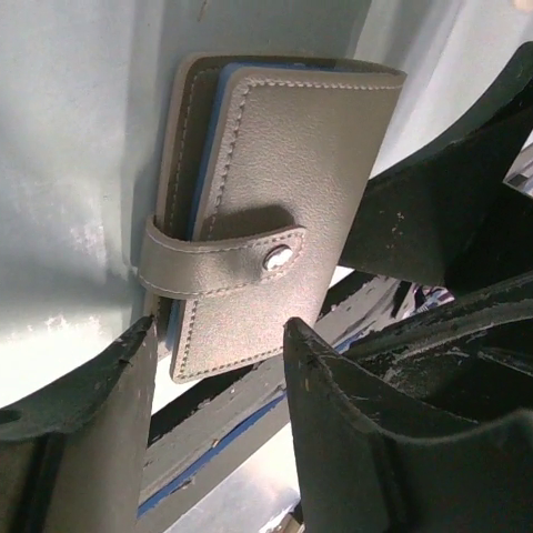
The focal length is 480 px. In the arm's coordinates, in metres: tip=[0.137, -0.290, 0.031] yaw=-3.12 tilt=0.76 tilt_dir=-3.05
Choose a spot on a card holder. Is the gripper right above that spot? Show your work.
Card holder: pixel (277, 119)
Going straight down, the gripper lands at: (215, 322)
Error right in the image ≈ 0.024 m
Error up in the image ≈ 0.060 m
Image right, in the arm's axes = (cos(yaw), sin(yaw)) = (cos(-3.12), sin(-3.12)) = (-1.000, -0.022)
Image up, in the arm's axes = (-sin(yaw), cos(yaw)) = (0.022, -1.000)
Move = error right × image right + error up × image up = 0.024 × (-1.000, -0.022) + 0.060 × (0.022, -1.000) = (-0.023, -0.061) m
Target = tip + move = (0.137, -0.290) + (-0.023, -0.061) = (0.114, -0.351) m
Length of the move = √((-0.023)² + (-0.061)²) = 0.065 m
Lined up (within 0.02 m)? 0.065 ≥ 0.02, so no
